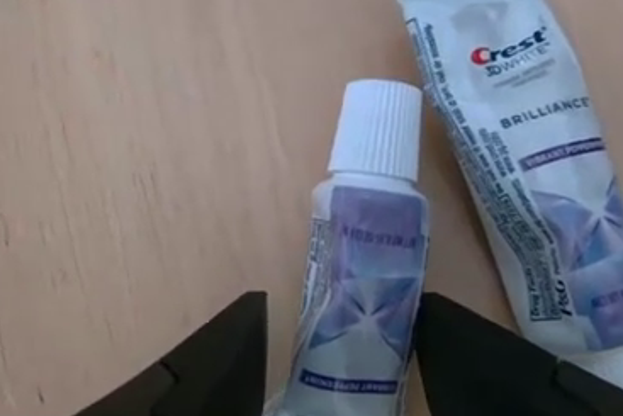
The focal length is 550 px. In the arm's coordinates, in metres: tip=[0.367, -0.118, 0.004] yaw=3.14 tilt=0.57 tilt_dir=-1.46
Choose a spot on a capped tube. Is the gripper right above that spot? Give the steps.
Capped tube: at (369, 291)
Where the gripper would land: (345, 321)
Gap right in the picture ≈ 0.004 m
Gap up in the picture ≈ 0.005 m
Picture right, in the arm's axes = (cos(yaw), sin(yaw)) = (cos(3.14), sin(3.14)) = (-1.000, 0.002)
Picture up, in the arm's axes = (-sin(yaw), cos(yaw)) = (-0.002, -1.000)
Move = gap right × picture right + gap up × picture up = 0.004 × (-1.000, 0.002) + 0.005 × (-0.002, -1.000) = (-0.004, -0.005) m
Target = tip + move = (0.367, -0.118) + (-0.004, -0.005) = (0.363, -0.123) m
Distance to move = √((-0.004)² + (-0.005)²) = 0.006 m
Lined up (within 0.02 m)? 0.006 < 0.02, so yes
